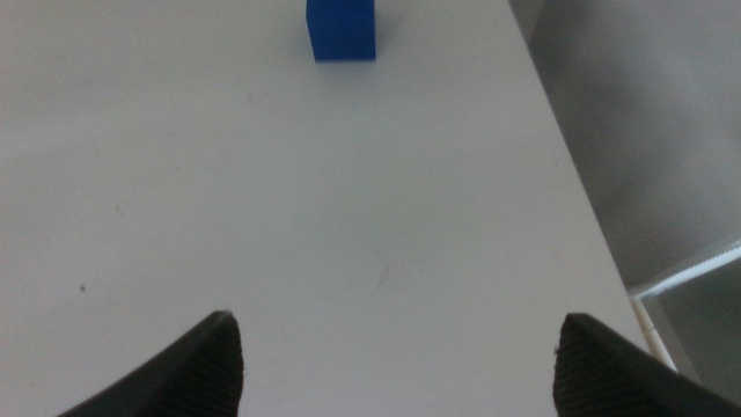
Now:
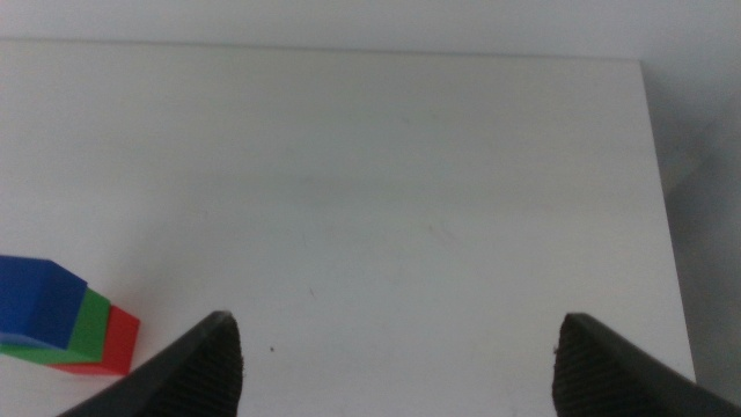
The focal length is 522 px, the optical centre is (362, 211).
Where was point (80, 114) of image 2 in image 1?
out of view
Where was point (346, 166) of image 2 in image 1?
[133, 54]
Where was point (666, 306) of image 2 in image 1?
[522, 103]
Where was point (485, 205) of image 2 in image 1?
[305, 53]
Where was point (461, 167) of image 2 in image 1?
[269, 20]
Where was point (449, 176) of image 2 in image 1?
[258, 33]
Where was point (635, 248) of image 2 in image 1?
[477, 53]
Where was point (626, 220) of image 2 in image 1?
[463, 27]
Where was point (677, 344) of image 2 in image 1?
[542, 138]
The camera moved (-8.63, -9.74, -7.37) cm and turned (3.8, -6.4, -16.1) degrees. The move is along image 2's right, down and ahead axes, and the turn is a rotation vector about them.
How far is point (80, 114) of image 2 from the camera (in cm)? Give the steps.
Match in image 1: out of view, so can't triangulate
Depth ≈ 58.8 cm
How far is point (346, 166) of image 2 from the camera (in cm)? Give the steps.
Match in image 1: (133, 54)
Lens distortion: small
With the camera's turn undone = (133, 54) rotated by (-3.8, 6.4, 16.1) degrees = (247, 50)
Parallax in y = 50 - 166 = -116 px
Pixels from centre = 50 - 211 = -161 px
Depth = (focal length * move down - pixels from centre * move ahead) / parallax = (522 * (-9.74) - (-161) * (-7.37)) / (-116) = (-5084.28 - 1186.57) / (-116) = -6270.85 / (-116) = 54.1 cm
